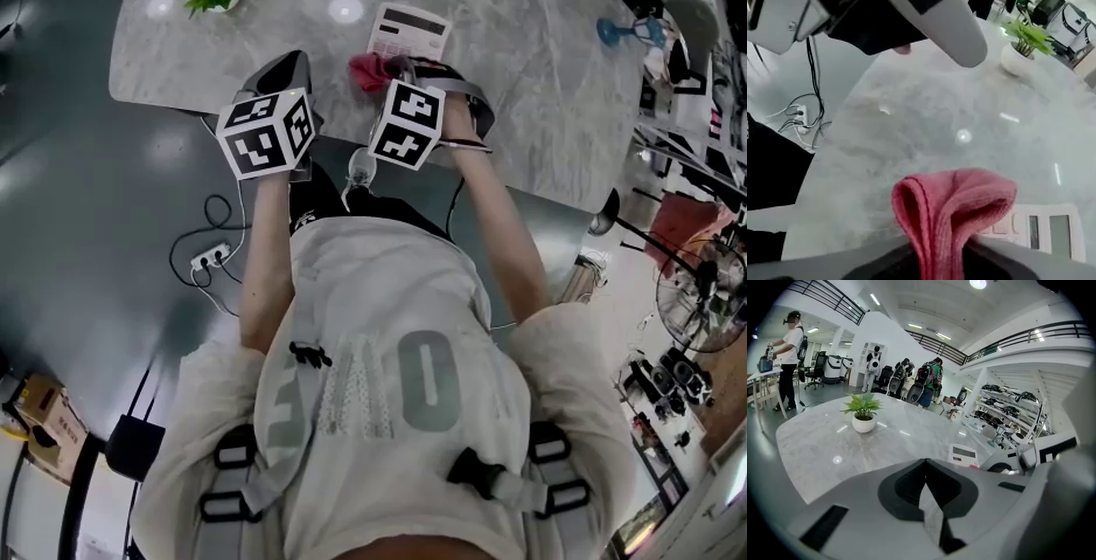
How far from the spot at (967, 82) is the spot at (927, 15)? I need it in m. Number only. 0.157
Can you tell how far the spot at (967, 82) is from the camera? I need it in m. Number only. 0.217
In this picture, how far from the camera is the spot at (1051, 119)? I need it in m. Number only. 0.224
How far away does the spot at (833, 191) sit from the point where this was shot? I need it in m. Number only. 0.126
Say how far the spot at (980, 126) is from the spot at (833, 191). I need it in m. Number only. 0.167
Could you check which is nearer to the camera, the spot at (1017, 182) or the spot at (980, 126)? spot at (1017, 182)
